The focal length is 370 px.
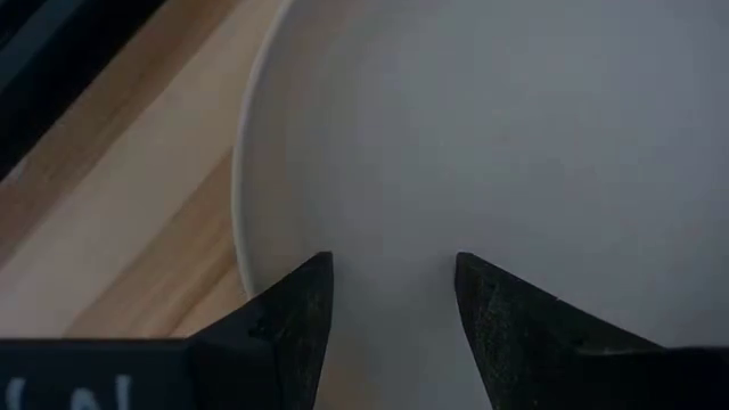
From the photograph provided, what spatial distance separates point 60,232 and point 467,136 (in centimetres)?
10.8

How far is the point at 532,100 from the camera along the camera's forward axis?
0.334ft

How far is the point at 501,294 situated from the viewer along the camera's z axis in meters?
0.08

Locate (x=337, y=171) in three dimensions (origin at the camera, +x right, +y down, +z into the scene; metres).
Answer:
(-0.008, -0.010, 0.103)

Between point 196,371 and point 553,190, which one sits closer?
point 196,371

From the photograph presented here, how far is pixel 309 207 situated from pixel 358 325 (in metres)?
0.04

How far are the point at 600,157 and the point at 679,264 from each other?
40 mm

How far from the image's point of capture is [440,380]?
10.8 cm

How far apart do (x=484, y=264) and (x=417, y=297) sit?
2.4 centimetres

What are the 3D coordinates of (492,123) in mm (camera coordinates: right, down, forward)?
(35, -24, 104)

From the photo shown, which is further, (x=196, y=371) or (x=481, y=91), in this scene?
(x=481, y=91)

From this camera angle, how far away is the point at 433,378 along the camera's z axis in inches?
4.26

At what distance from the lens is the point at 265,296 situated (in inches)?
2.98

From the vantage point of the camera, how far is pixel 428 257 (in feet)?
0.35

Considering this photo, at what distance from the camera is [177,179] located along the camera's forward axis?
0.300ft

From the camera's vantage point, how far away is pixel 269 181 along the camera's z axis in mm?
96

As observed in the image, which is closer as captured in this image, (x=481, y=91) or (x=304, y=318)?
(x=304, y=318)
